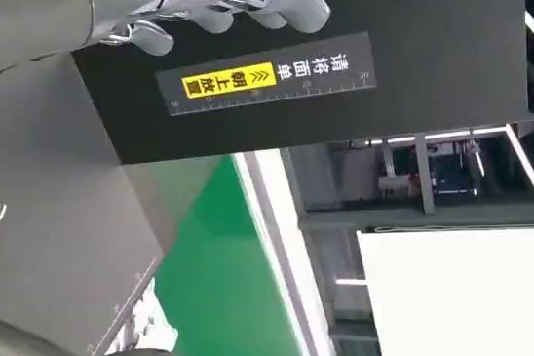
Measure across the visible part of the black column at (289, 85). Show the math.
Actual span: about 40.0 cm
Endpoints: (110, 137), (521, 20)
Span in the image = sqrt((521 - 110)^2 + (137 - 20)^2) = 427 px
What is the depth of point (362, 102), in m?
0.362
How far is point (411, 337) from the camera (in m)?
2.870
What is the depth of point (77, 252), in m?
0.423
